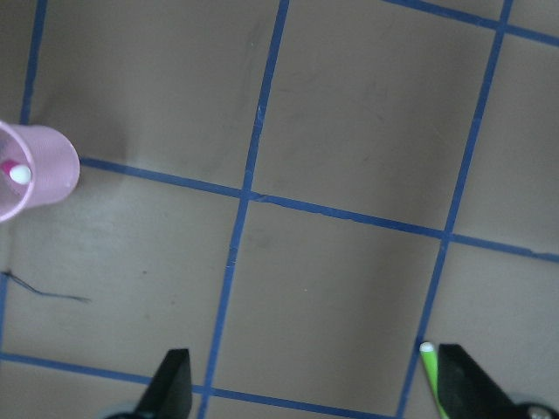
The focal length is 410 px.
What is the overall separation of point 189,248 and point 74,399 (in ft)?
0.755

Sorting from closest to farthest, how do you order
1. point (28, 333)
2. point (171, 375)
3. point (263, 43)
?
point (171, 375), point (263, 43), point (28, 333)

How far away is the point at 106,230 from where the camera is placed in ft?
1.484

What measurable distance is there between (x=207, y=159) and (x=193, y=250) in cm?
10.5

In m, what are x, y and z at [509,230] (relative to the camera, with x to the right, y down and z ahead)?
(0.267, 0.025, 0.475)

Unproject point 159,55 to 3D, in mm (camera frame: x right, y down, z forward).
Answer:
(-129, -163, 429)

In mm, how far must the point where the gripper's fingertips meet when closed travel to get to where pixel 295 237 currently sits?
305

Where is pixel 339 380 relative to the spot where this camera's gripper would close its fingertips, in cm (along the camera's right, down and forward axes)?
(5.8, 14.9, 33.1)

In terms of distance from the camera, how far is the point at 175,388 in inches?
4.97

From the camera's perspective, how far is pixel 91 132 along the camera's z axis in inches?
17.19

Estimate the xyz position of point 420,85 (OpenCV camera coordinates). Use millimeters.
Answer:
(153, -136, 447)

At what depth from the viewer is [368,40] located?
43.7 centimetres

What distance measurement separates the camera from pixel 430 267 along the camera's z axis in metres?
0.477

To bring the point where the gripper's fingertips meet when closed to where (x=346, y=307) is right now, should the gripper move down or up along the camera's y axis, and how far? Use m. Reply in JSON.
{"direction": "down", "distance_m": 0.058}

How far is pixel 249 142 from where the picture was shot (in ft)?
1.465

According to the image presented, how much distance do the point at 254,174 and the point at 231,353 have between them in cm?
21.4

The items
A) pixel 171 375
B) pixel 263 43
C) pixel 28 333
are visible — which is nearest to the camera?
pixel 171 375

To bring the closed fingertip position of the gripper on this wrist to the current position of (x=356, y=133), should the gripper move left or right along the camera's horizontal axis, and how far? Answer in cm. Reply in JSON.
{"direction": "right", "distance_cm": 7.2}

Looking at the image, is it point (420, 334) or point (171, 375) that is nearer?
point (171, 375)

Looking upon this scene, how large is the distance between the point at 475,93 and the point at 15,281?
1.822ft

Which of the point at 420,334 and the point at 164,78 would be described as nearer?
the point at 164,78

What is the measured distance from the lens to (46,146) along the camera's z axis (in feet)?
1.253

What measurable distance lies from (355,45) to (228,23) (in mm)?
137

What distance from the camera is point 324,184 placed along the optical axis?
1.499 feet

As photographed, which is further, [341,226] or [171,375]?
[341,226]

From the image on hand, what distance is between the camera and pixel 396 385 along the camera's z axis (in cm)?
49.6

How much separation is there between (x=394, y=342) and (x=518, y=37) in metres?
0.374
